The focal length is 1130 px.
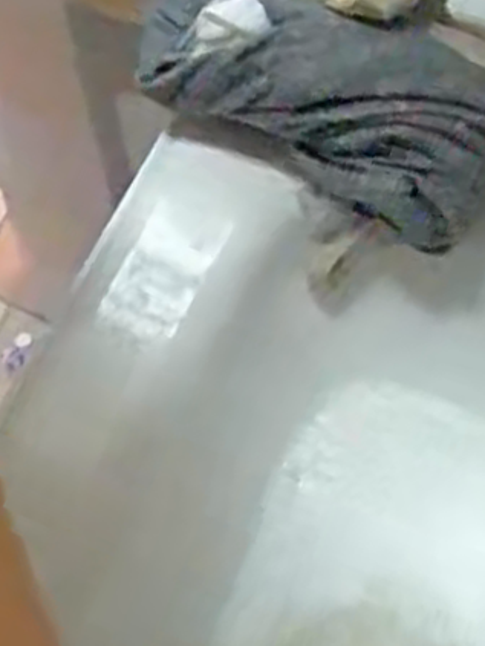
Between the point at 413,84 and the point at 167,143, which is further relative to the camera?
the point at 167,143

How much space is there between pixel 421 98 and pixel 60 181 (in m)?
0.590

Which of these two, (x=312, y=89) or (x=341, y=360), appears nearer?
(x=312, y=89)

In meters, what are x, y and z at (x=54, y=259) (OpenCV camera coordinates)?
(-0.186, -0.063, 1.122)

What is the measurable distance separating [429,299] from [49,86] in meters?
0.479

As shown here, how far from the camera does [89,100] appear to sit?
3.181 feet

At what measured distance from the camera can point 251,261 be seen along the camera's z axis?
63.9 centimetres

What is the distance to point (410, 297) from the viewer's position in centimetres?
65.9

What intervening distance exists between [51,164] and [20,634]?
2.489ft

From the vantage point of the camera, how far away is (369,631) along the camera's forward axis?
60.6cm

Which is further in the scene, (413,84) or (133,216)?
(133,216)

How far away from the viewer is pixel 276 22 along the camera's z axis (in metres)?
0.534

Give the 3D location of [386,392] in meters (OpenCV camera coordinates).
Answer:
(0.084, 0.040, 0.666)

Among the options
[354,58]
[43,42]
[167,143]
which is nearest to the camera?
[354,58]

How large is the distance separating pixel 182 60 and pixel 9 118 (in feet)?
1.739

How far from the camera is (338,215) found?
1.915 feet

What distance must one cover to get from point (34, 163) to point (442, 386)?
0.544 meters

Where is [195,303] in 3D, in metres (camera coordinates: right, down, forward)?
(-0.028, -0.012, 0.669)

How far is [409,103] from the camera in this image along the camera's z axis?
1.716ft

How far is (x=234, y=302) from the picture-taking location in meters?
0.660

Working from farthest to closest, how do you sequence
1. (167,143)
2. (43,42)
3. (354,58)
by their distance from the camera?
1. (43,42)
2. (167,143)
3. (354,58)

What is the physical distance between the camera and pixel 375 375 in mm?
667

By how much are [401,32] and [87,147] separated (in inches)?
20.86
